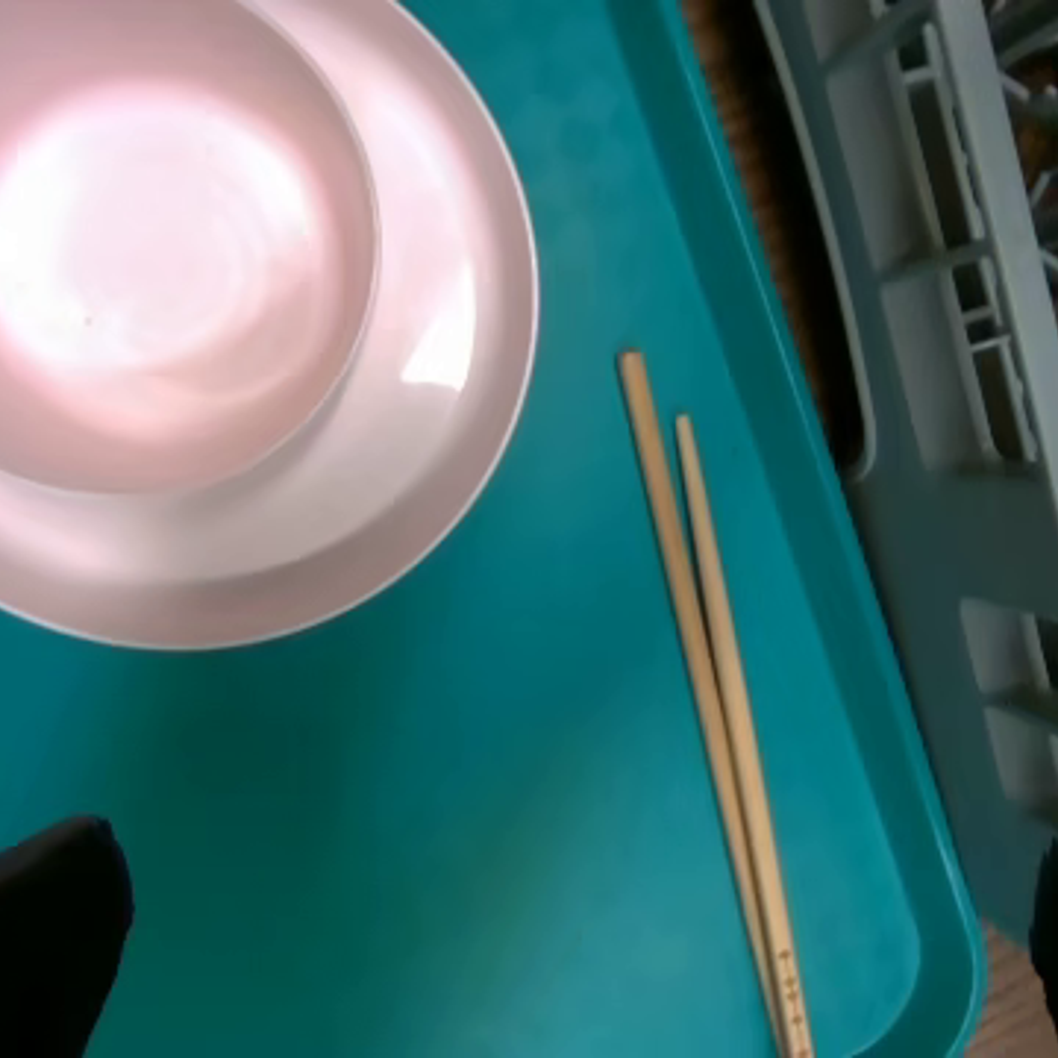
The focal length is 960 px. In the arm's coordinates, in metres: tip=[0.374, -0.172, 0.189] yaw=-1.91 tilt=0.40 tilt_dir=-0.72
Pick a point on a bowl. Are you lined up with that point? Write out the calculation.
Bowl: at (101, 216)
Where the gripper would land: (480, 590)
Offset right in the image: about -0.101 m
Offset up in the image: about 0.102 m
Image right, in the arm's axes = (cos(yaw), sin(yaw)) = (cos(-1.91), sin(-1.91)) = (-0.333, -0.943)
Image up, in the arm's axes = (-sin(yaw), cos(yaw)) = (0.943, -0.333)
Move = offset right * image right + offset up * image up = -0.101 * (-0.333, -0.943) + 0.102 * (0.943, -0.333) = (0.130, 0.061) m
New position = tip + move = (0.374, -0.172) + (0.130, 0.061) = (0.504, -0.111) m
Distance to move = sqrt(0.130^2 + 0.061^2) = 0.144 m
Lined up (within 0.02 m)? 0.144 >= 0.02, so no
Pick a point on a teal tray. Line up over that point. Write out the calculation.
Teal tray: at (401, 792)
Where the gripper would land: (480, 590)
Offset right in the image: about -0.024 m
Offset up in the image: about -0.061 m
Image right, in the arm's axes = (cos(yaw), sin(yaw)) = (cos(-1.91), sin(-1.91)) = (-0.333, -0.943)
Image up, in the arm's axes = (-sin(yaw), cos(yaw)) = (0.943, -0.333)
Move = offset right * image right + offset up * image up = -0.024 * (-0.333, -0.943) + (-0.061) * (0.943, -0.333) = (-0.050, 0.043) m
New position = tip + move = (0.374, -0.172) + (-0.050, 0.043) = (0.324, -0.129) m
Distance to move = sqrt((-0.050)^2 + 0.043^2) = 0.066 m
Already lined up (within 0.02 m)? 0.066 >= 0.02, so no
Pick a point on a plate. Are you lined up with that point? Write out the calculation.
Plate: at (218, 568)
Where the gripper would land: (480, 590)
Offset right in the image: about -0.073 m
Offset up in the image: about 0.008 m
Image right, in the arm's axes = (cos(yaw), sin(yaw)) = (cos(-1.91), sin(-1.91)) = (-0.333, -0.943)
Image up, in the arm's axes = (-sin(yaw), cos(yaw)) = (0.943, -0.333)
Move = offset right * image right + offset up * image up = -0.073 * (-0.333, -0.943) + 0.008 * (0.943, -0.333) = (0.032, 0.066) m
New position = tip + move = (0.374, -0.172) + (0.032, 0.066) = (0.406, -0.106) m
Distance to move = sqrt(0.032^2 + 0.066^2) = 0.073 m
Lined up (within 0.02 m)? 0.073 >= 0.02, so no
